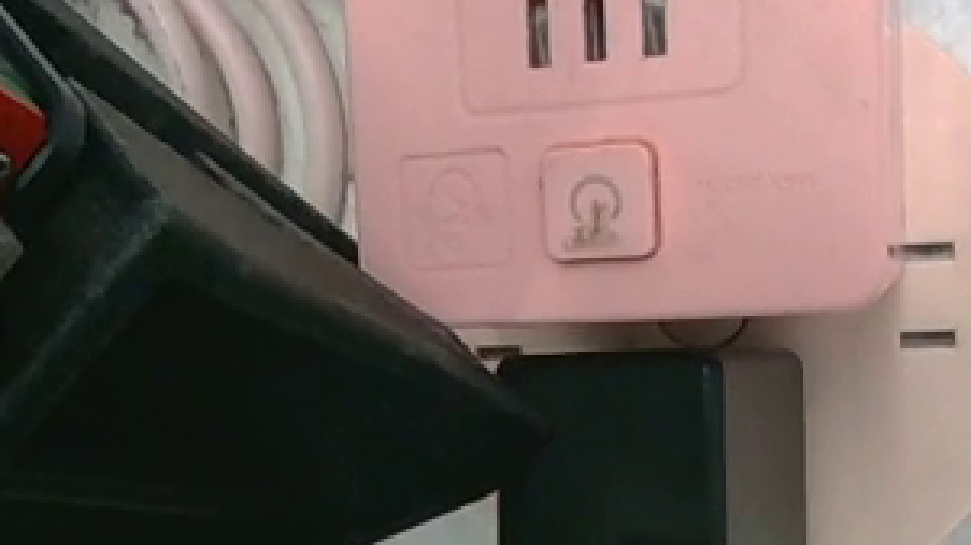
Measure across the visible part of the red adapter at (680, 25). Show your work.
Real size: about 5.9 cm
Edges: (350, 43), (891, 15)
Size in pixels = sqrt((891 - 350)^2 + (43 - 15)^2) = 542 px
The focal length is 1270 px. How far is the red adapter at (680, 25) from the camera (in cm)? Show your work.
Distance from the camera = focal length * real size / size in pixels = 1270 * 5.9 / 542 = 13.8 cm
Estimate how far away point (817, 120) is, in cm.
12.8
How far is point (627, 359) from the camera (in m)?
0.156
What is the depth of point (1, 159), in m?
0.082
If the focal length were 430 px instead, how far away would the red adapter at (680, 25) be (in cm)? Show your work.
Distance from the camera = focal length * real size / size in pixels = 430 * 5.9 / 542 = 4.7 cm
